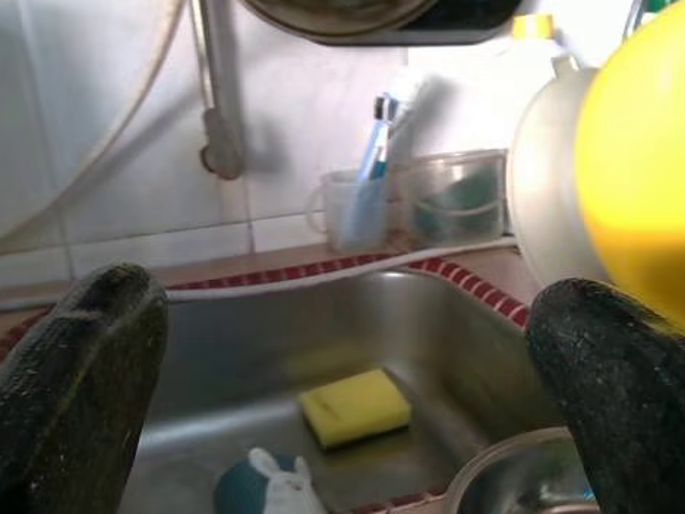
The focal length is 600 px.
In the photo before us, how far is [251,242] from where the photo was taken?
2.131 feet

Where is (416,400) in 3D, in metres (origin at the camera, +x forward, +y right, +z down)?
(0.608, 0.074, 0.146)

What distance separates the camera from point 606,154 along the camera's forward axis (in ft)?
0.56

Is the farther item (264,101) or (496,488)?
(264,101)

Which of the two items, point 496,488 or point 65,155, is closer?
point 496,488

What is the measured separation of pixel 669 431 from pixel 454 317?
49.9 cm

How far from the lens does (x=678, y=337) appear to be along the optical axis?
3.01 inches

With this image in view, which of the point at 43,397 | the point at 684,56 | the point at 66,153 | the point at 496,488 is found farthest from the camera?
the point at 66,153

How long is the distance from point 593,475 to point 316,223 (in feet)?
1.91

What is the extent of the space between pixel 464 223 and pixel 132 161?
1.112 feet

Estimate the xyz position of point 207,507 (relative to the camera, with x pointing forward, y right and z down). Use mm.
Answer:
(507, -119, 218)

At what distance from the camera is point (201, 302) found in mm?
554

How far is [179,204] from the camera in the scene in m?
0.61

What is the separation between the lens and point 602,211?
167 millimetres

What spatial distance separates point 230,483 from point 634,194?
36.1 centimetres

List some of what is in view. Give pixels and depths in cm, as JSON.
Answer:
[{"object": "yellow sponge", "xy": [357, 404], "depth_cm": 59.4}]

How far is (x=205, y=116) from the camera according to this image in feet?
1.73

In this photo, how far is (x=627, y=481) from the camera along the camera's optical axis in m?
0.08
